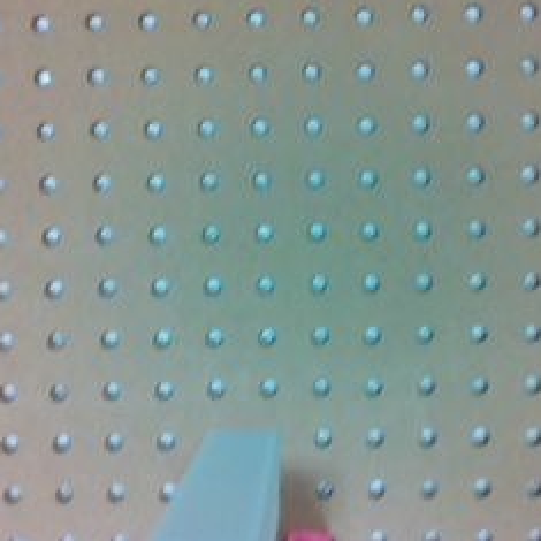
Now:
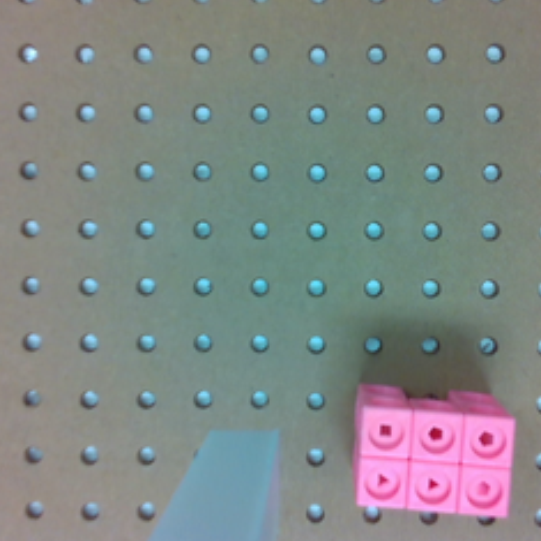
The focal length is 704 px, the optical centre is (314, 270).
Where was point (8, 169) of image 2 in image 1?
out of view
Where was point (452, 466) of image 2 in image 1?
out of view
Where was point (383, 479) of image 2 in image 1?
out of view
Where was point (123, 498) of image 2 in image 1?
out of view
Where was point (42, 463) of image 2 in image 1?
out of view
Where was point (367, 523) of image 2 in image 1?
out of view
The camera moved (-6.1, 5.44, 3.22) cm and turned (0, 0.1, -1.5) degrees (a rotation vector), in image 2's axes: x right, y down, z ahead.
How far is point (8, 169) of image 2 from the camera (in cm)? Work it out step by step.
Same point in image 1: out of view, so can't triangulate
Depth ≈ 30.3 cm
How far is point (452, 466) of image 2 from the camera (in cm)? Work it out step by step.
Same point in image 1: out of view, so can't triangulate
Depth ≈ 26.7 cm
